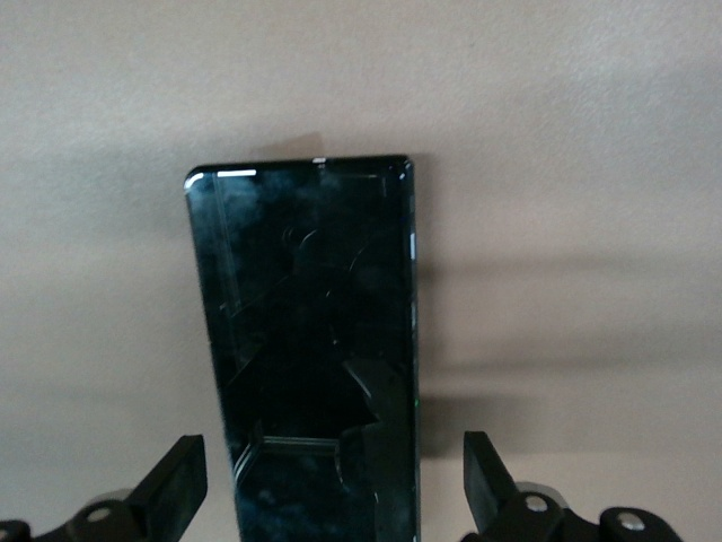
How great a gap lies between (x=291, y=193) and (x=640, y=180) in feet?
0.331

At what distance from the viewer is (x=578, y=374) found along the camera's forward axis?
14.7 cm

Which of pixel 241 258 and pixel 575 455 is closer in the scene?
pixel 241 258

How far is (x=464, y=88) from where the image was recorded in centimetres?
12.4

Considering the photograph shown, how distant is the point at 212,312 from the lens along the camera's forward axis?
0.438 ft

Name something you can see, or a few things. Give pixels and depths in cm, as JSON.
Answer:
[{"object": "long slim black phone", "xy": [306, 350], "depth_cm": 13.3}]

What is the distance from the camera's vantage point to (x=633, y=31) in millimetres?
116

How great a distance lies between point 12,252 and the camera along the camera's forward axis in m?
0.156

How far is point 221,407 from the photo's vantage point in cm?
14.3

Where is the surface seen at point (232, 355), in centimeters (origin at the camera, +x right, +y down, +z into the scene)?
(-4.1, 2.5, 13.7)

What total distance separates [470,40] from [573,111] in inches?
1.39

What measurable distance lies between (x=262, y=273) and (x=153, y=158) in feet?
0.179

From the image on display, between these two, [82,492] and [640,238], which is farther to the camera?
[82,492]

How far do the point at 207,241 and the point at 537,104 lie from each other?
103mm

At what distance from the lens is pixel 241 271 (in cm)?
12.8

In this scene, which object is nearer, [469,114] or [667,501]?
[469,114]

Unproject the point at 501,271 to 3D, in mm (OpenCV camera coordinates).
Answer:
(44, -1, 139)

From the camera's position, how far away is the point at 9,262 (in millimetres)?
157
